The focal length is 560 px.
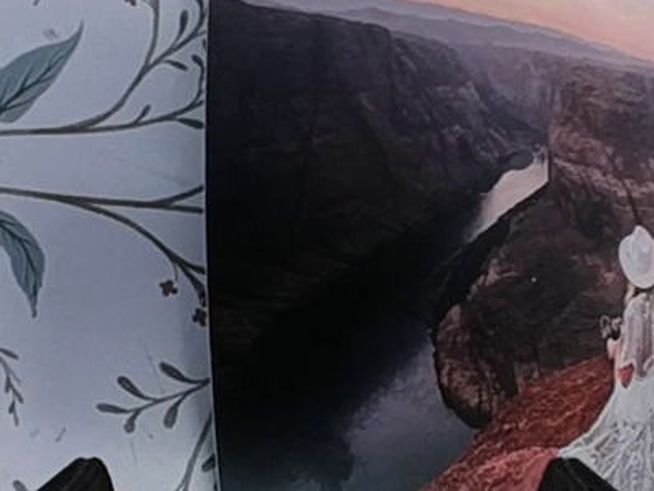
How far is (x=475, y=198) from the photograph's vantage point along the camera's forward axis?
0.527ft

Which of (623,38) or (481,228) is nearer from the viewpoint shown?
(481,228)

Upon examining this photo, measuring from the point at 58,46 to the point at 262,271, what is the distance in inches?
3.14

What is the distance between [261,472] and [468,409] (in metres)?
0.062

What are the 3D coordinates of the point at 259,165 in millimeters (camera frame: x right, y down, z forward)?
(-17, -20, 140)

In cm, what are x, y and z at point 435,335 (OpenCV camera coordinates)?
(3.0, 2.5, 15.3)

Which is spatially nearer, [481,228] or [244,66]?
[244,66]

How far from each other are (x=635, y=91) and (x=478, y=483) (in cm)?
15.4

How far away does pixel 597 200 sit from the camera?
177 mm

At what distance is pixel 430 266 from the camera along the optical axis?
154mm

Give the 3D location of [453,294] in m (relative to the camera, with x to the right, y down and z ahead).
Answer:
(0.036, 0.014, 0.156)

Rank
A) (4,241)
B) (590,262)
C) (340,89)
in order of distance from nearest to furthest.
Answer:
(4,241) → (340,89) → (590,262)

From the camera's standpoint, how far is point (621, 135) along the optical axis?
18.5 cm

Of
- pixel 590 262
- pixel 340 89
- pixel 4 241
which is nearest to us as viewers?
pixel 4 241

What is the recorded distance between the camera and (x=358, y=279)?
0.483ft

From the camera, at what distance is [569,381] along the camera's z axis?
0.168 meters

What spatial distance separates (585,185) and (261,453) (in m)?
0.133

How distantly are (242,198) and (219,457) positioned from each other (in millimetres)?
65

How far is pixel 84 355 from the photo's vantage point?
12.8 cm

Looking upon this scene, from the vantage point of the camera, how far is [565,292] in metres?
0.170

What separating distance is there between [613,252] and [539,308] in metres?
0.040

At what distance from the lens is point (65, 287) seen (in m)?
0.127

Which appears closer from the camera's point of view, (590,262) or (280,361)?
(280,361)
